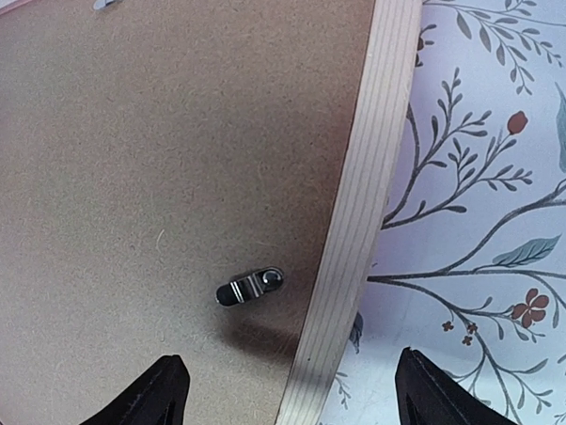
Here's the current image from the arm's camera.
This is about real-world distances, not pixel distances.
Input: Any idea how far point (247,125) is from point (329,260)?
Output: about 53 millimeters
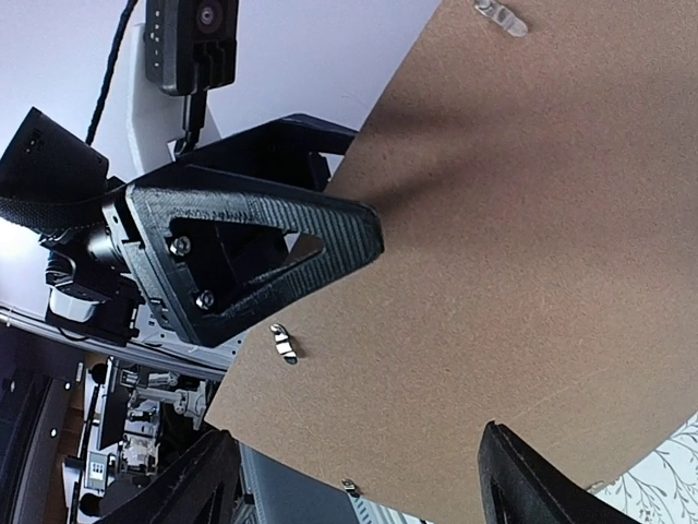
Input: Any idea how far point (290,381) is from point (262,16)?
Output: about 607 millimeters
